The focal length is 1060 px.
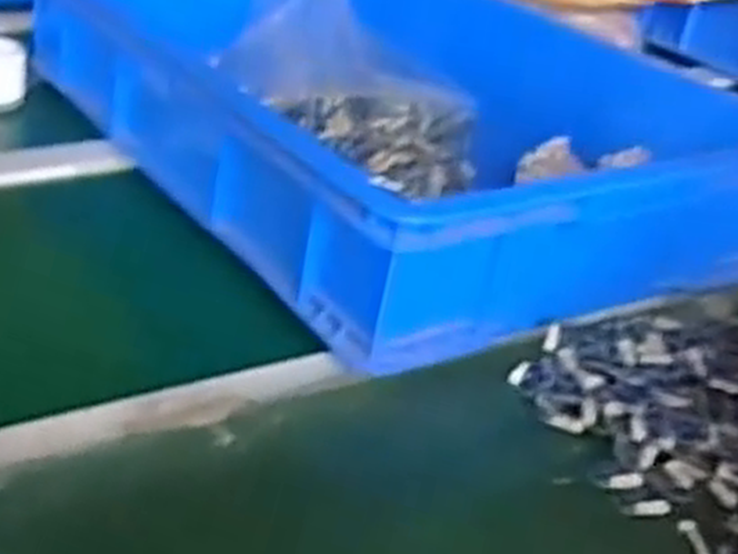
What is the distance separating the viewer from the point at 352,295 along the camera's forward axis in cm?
68.8

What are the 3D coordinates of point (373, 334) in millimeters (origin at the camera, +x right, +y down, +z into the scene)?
(1, 35, 666)

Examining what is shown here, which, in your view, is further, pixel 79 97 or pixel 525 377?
pixel 79 97

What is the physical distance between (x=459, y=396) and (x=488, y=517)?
0.092 metres

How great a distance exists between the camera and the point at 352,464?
1.970 ft

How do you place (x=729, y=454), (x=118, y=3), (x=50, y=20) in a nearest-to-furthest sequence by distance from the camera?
(x=729, y=454)
(x=118, y=3)
(x=50, y=20)

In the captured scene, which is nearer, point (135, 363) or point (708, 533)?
point (708, 533)

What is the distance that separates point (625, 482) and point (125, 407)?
29.1 centimetres

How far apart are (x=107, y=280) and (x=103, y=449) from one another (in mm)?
384

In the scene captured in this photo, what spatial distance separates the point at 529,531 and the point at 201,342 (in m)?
0.469

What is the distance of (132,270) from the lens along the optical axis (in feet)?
3.105

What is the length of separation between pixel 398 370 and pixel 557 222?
135 mm

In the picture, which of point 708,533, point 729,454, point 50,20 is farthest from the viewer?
point 50,20

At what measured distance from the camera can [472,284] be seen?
690 millimetres

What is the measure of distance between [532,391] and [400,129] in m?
0.292

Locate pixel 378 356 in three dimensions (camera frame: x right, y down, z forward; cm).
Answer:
(0.4, 4.9, 67.1)

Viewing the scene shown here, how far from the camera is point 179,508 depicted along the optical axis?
538 millimetres

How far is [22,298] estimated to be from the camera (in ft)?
2.784

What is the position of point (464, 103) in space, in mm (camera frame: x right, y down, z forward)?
(81, -155, 977)

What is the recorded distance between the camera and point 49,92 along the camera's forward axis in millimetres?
987

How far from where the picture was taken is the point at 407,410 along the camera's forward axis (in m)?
0.649

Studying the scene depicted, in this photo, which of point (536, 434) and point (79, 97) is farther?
point (79, 97)

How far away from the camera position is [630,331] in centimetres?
77.5
